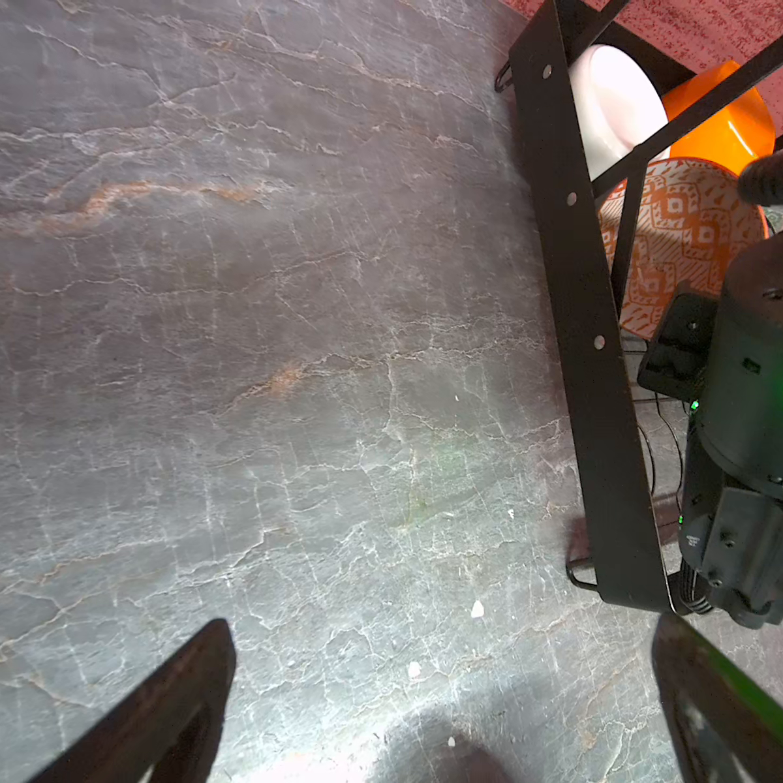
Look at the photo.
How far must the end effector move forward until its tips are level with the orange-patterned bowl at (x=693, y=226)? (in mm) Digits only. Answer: 255
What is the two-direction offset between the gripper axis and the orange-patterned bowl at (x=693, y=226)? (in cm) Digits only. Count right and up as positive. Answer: +17.7, +4.5
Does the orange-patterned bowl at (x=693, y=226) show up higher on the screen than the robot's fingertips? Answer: yes
